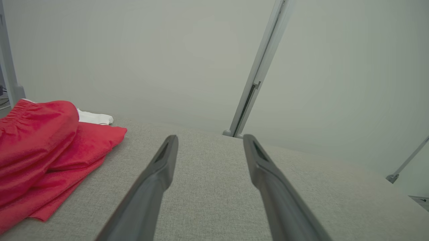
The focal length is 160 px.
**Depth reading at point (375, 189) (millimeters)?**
About 458 millimetres

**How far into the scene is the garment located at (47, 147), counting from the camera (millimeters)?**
About 182 millimetres

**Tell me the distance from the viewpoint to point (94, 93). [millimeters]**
About 689 millimetres

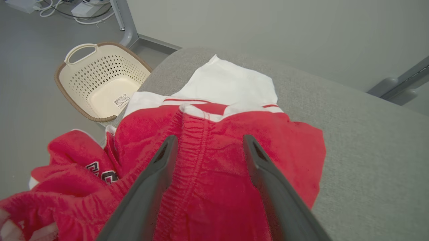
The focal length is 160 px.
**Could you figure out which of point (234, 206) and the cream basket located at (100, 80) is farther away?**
The cream basket located at (100, 80)

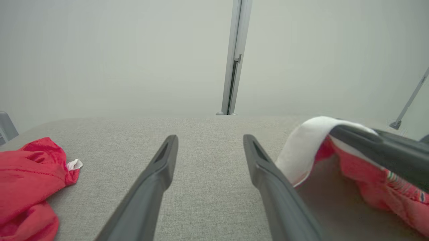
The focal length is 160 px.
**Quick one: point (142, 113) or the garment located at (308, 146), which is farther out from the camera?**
Point (142, 113)

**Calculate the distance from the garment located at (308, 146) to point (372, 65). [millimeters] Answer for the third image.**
About 959 millimetres

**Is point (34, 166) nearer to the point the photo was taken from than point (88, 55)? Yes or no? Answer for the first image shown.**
Yes

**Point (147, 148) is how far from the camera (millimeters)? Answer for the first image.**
About 327 millimetres

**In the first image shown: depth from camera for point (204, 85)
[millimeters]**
About 711 millimetres

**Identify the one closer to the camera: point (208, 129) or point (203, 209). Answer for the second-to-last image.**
Point (203, 209)

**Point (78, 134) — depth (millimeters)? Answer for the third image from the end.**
About 258 millimetres

